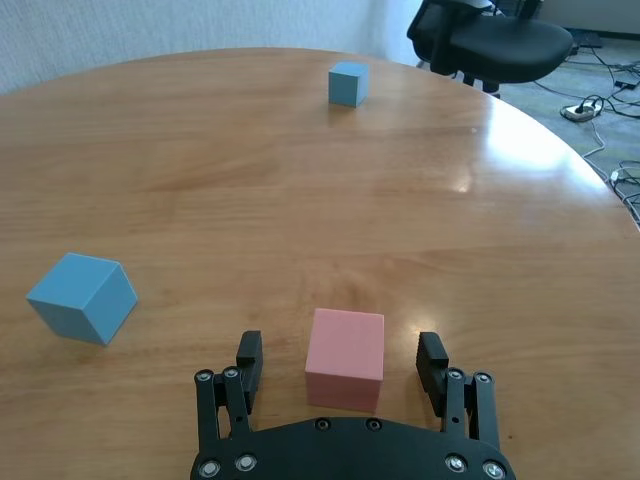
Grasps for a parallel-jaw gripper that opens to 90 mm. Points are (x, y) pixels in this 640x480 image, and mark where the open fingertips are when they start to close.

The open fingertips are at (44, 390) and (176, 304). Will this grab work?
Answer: No

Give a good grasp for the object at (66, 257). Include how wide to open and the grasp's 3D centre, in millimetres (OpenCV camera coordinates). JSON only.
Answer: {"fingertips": [[30, 373], [153, 264]], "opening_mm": 76, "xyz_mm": [-110, 35, 199]}

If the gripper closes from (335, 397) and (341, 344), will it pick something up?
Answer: No

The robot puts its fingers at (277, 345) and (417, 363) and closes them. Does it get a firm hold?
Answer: Yes

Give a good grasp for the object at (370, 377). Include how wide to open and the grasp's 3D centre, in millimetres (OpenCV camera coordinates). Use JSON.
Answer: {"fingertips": [[286, 363], [404, 376]], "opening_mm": 53, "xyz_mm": [13, 56, 174]}

